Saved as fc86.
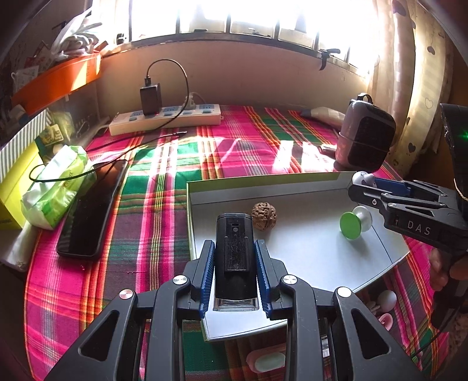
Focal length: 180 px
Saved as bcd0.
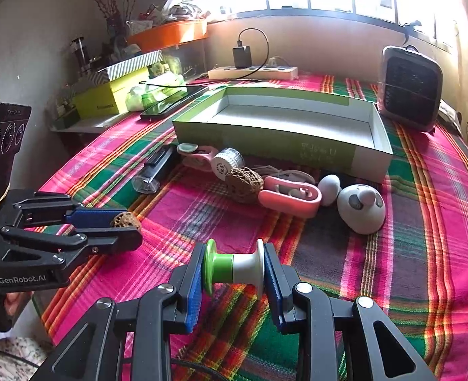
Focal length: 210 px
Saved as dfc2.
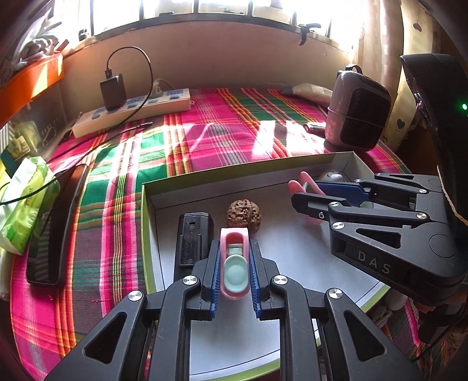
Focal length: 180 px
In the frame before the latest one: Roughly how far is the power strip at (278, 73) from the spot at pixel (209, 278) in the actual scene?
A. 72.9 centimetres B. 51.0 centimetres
B. 51.0 centimetres

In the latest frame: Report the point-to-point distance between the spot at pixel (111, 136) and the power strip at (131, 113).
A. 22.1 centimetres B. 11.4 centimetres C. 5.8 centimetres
C. 5.8 centimetres

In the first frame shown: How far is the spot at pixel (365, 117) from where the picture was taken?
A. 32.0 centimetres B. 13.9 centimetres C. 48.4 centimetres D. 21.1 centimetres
D. 21.1 centimetres

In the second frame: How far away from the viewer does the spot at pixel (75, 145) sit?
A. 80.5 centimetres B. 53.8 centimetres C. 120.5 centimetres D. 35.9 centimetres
A. 80.5 centimetres

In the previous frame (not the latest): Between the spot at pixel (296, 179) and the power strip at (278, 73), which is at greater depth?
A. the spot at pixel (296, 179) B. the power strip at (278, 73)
B. the power strip at (278, 73)

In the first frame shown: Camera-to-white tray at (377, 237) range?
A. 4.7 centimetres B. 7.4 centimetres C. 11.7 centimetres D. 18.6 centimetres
D. 18.6 centimetres

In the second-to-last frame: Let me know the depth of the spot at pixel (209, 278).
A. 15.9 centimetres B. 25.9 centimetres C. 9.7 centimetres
C. 9.7 centimetres

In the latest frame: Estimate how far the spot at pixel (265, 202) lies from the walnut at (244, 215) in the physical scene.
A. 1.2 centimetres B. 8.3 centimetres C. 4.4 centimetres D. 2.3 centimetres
C. 4.4 centimetres

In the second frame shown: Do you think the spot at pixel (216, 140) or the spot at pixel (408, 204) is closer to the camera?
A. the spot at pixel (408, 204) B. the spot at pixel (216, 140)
A. the spot at pixel (408, 204)

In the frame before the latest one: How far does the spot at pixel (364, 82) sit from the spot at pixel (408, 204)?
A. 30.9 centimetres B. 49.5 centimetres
B. 49.5 centimetres

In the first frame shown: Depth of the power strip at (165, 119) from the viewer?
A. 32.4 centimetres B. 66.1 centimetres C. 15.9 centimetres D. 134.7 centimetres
A. 32.4 centimetres

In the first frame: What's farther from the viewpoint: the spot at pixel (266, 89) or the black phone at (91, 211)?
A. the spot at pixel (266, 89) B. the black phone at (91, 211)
A. the spot at pixel (266, 89)

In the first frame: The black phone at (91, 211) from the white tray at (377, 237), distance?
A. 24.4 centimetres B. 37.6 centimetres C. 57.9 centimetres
B. 37.6 centimetres

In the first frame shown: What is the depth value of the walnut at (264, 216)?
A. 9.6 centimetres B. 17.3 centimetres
B. 17.3 centimetres

